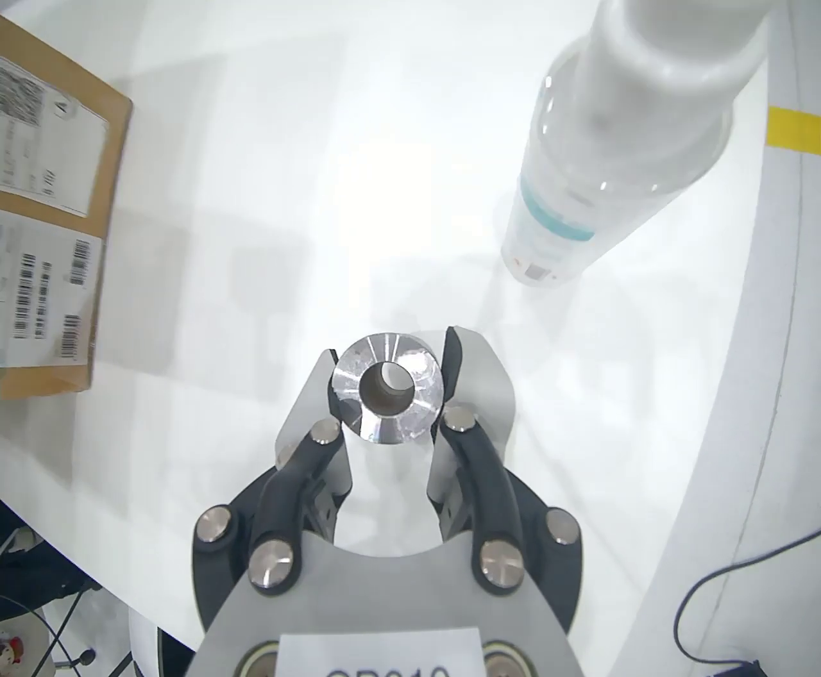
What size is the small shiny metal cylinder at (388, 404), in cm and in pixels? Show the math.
True size: about 3.5 cm
Opposite edges: (388, 333), (388, 444)
Size in pixels = 444 - 333 = 111 px
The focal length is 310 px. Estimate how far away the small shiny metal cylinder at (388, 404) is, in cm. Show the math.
Depth = focal length * true size / size in pixels = 310 * 3.5 / 111 = 9.8 cm
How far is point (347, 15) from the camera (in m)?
0.175
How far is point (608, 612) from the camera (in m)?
0.145
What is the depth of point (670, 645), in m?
0.578
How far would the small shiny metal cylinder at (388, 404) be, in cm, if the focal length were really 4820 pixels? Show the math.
Depth = focal length * true size / size in pixels = 4820 * 3.5 / 111 = 152.0 cm
